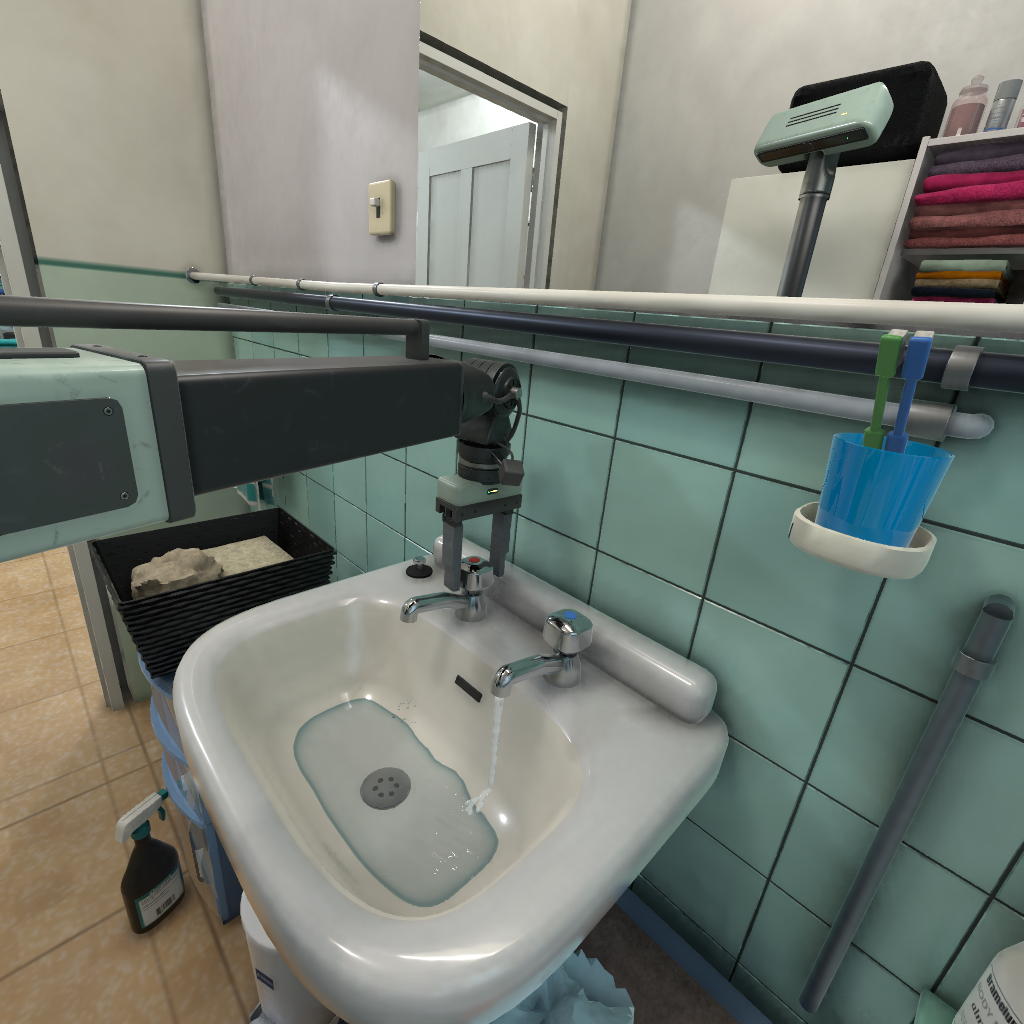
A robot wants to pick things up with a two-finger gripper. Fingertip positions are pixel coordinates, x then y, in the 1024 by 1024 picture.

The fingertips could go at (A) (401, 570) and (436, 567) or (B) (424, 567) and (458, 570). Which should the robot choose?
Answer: A

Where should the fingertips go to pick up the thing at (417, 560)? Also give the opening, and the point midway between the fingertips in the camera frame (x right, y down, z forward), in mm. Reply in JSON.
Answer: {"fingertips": [[401, 570], [436, 572]], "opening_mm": 58, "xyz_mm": [-152, 97, 844]}

